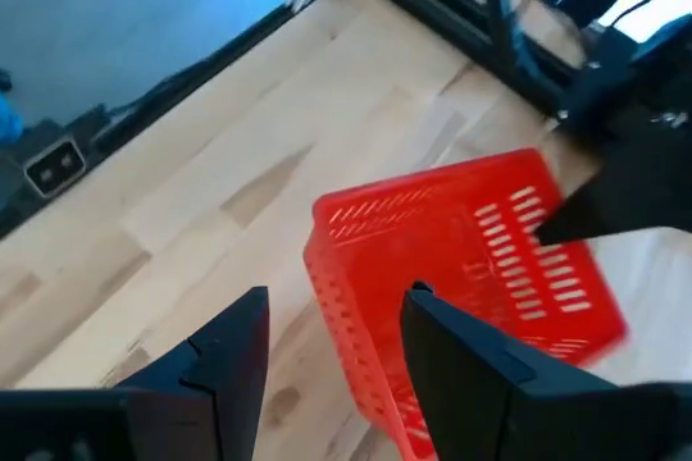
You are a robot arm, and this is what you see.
What is the distance between the camera and the red basket at column 459, row 268, in centimeters? Number only. -> 28.9
If I wanted my jaws lined up with the red basket at column 459, row 268, how far would I slide sideways, in centimeters? -> right by 10.2
